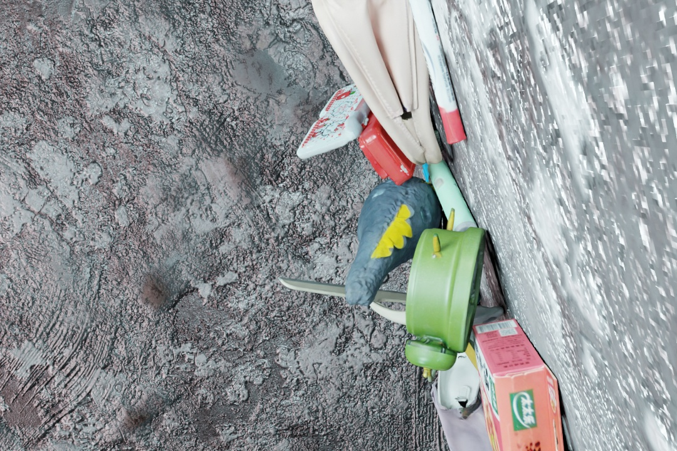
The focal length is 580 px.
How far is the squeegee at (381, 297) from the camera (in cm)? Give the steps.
Edge pixels: (280, 282), (503, 316)
Real span ~ 26.8 cm
Span in the image = sqrt((503 - 280)**2 + (316 - 282)**2) = 226 px
Depth = focal length * real span / span in the image = 580 * 26.8 / 226 = 68.8 cm
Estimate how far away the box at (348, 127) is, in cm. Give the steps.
Edge pixels: (335, 92), (403, 182)
Real span ~ 13.9 cm
Span in the image = sqrt((403 - 335)**2 + (182 - 92)**2) = 113 px
Depth = focal length * real span / span in the image = 580 * 13.9 / 113 = 71.3 cm
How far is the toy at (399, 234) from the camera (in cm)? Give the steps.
Edge pixels: (436, 196), (344, 297)
Real span ~ 16.8 cm
Span in the image = sqrt((436 - 344)**2 + (297 - 196)**2) = 137 px
Depth = focal length * real span / span in the image = 580 * 16.8 / 137 = 71.1 cm
